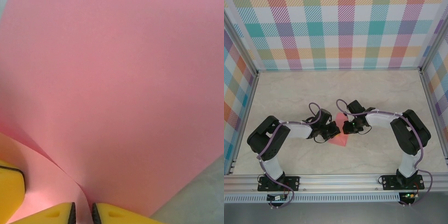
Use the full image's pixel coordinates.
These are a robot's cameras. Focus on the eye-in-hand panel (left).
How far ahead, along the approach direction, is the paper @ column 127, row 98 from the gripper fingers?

About 0.6 cm

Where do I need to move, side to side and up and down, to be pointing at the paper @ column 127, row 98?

Right 1.5 cm and up 4.9 cm

